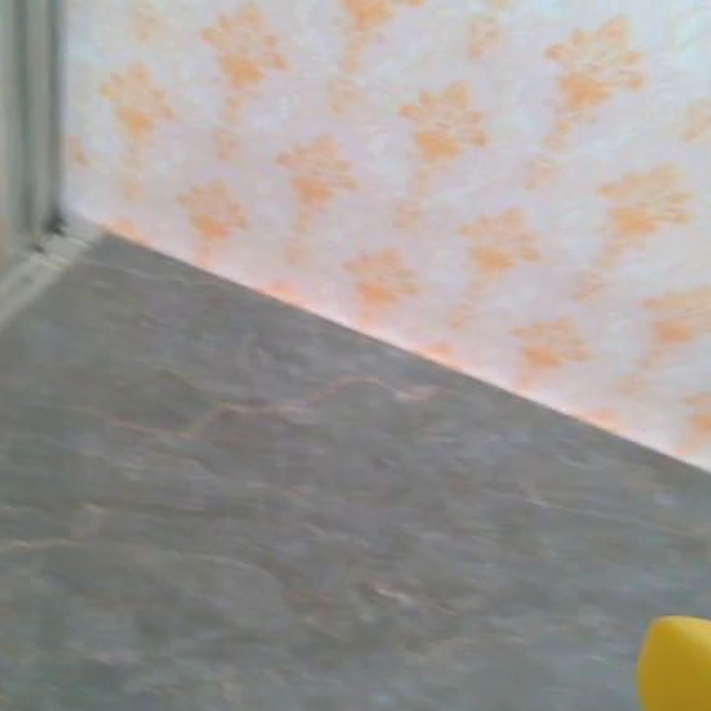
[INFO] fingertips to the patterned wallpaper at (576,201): 17.7 centimeters to the right, 0.2 centimeters up, 38.9 centimeters forward
